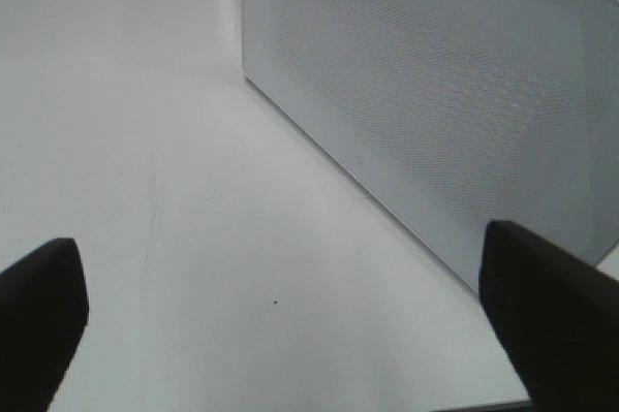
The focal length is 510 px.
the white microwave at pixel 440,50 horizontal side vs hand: right
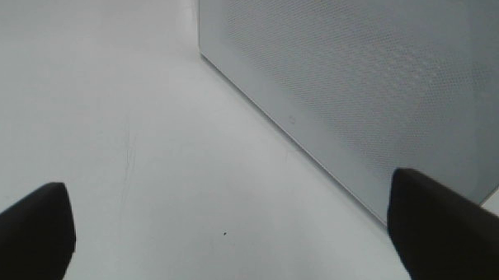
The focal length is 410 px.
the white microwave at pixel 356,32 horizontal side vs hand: right
